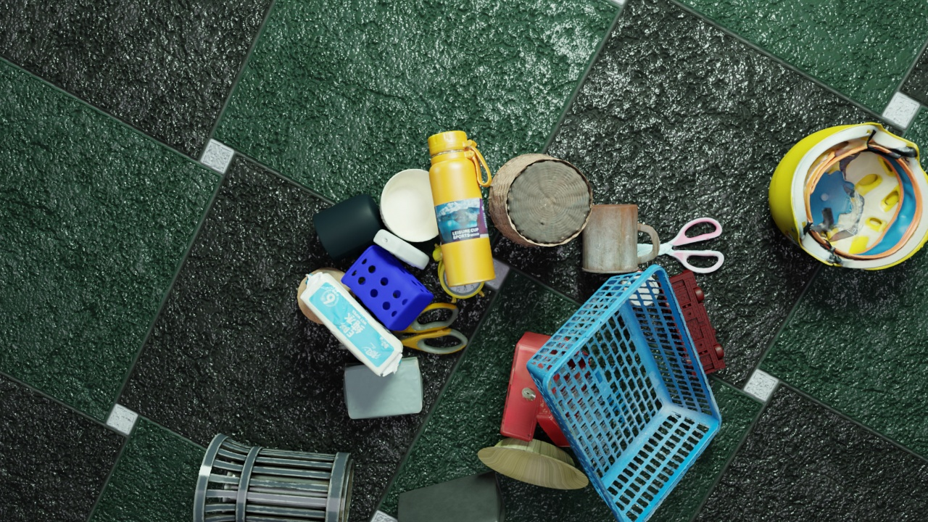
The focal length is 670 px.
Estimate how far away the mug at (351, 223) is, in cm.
108.8
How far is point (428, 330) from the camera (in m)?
1.126
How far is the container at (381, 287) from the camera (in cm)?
107.3
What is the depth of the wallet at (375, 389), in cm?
113.3
